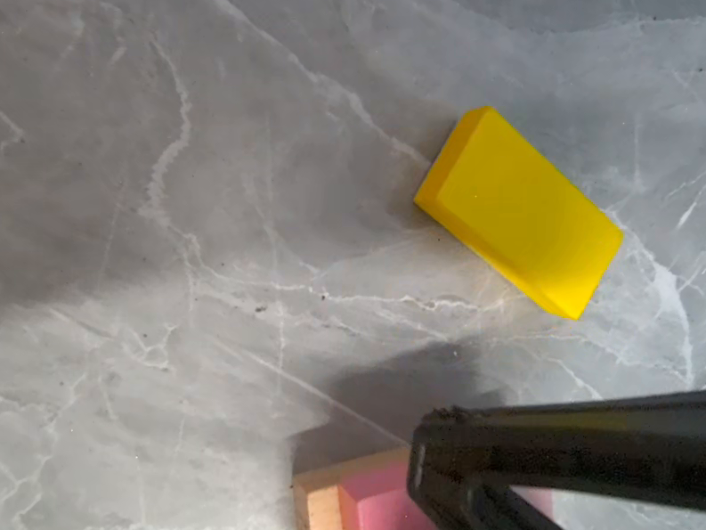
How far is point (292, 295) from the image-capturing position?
0.550ft

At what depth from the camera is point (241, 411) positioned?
0.16m

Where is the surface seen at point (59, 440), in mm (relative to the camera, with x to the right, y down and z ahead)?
(-73, 41, 147)

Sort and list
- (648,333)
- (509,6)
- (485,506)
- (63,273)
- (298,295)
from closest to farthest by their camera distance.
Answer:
(485,506) < (63,273) < (298,295) < (509,6) < (648,333)

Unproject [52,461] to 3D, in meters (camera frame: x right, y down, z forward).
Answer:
(-0.074, 0.046, 0.147)

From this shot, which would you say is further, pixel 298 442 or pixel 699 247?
pixel 699 247

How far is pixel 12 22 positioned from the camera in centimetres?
14.2

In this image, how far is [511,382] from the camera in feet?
0.64

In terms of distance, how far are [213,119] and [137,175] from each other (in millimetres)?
24

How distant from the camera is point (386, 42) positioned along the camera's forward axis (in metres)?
0.18

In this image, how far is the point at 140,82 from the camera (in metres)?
0.15

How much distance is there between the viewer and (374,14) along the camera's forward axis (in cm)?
17.4

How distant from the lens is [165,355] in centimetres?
15.6

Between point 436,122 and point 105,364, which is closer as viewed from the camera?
point 105,364

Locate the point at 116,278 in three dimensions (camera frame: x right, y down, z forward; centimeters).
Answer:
(-5.9, 0.4, 15.1)

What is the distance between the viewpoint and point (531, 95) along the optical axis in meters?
0.19

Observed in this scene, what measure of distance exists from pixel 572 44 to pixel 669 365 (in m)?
0.12

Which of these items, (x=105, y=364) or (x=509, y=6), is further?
(x=509, y=6)

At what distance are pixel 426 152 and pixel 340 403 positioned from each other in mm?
74

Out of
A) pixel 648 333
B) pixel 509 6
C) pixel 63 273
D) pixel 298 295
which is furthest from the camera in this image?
pixel 648 333

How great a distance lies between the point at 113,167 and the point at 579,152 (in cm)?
14.4

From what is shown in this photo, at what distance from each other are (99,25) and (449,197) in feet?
0.32

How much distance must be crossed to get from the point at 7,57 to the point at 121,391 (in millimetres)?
78
